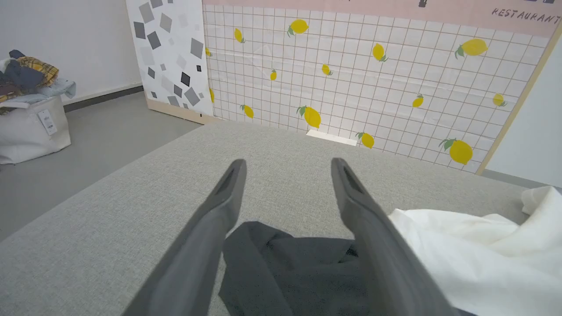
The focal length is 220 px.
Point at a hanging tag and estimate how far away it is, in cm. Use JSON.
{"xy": [45, 122], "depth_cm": 88.5}
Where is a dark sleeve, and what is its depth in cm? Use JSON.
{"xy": [285, 272], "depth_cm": 20.5}
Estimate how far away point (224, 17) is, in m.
0.906
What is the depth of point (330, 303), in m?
0.186
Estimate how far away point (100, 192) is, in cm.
29.2
